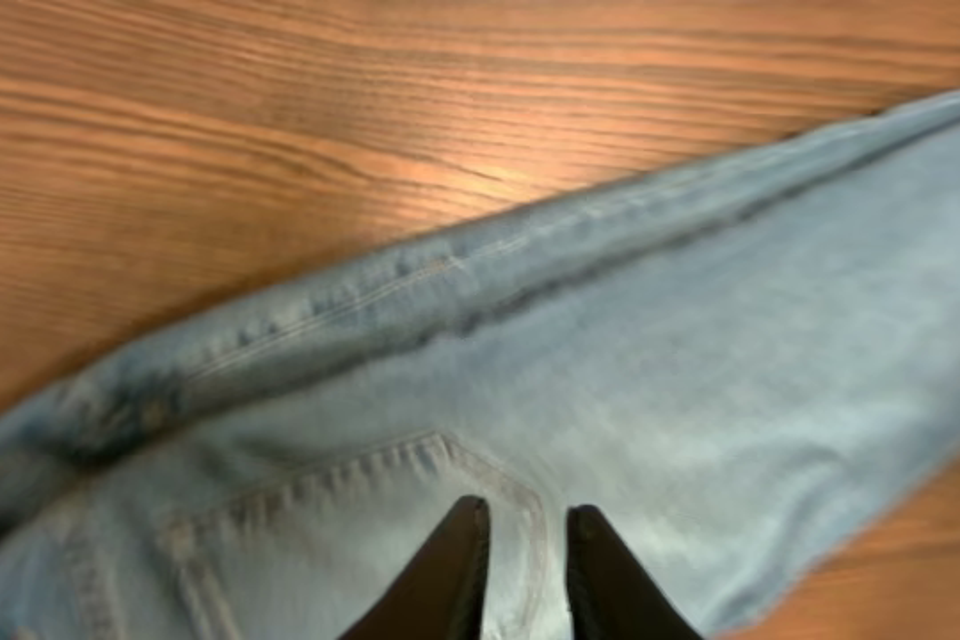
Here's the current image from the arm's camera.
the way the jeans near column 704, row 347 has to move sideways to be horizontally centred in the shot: left.
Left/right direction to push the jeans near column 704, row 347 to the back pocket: left.
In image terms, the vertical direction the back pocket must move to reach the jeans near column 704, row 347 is up.
